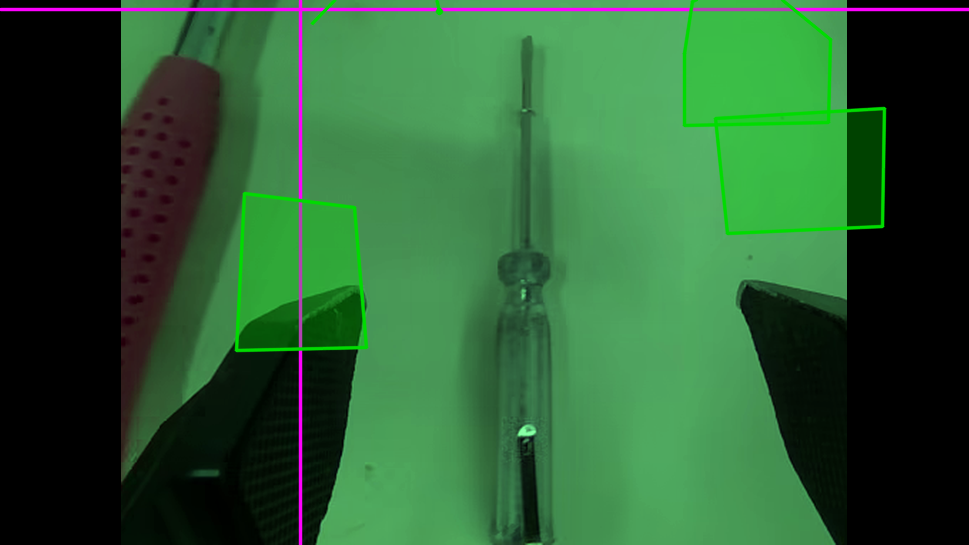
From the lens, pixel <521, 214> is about 0.14 metres away.
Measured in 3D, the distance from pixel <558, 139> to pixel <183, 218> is 0.09 metres.
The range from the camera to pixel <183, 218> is 0.13 metres.
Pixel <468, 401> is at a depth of 0.13 metres.
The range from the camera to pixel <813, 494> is 0.08 metres.
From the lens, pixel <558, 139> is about 0.15 metres away.
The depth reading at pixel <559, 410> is 0.13 metres.
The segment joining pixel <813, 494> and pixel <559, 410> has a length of 0.06 metres.
